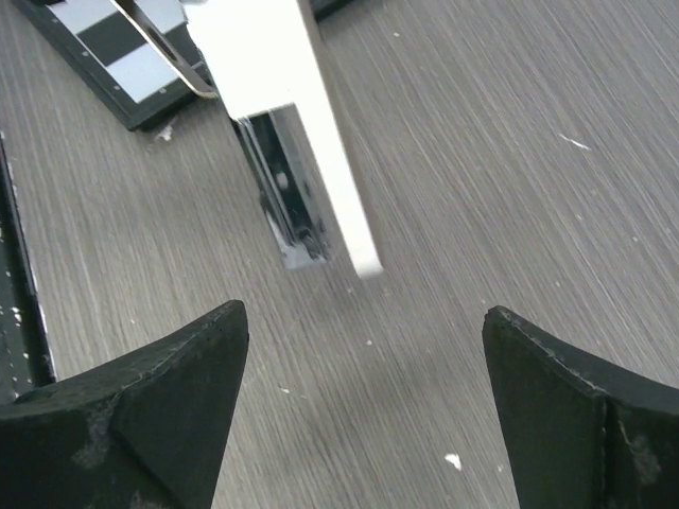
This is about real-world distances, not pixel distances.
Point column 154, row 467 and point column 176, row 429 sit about 0.010 m from each other.
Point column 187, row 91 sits 0.308 m from the camera.
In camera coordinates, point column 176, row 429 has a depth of 0.099 m.
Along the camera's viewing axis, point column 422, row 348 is 0.277 m out.
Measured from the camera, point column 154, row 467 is 0.089 m away.
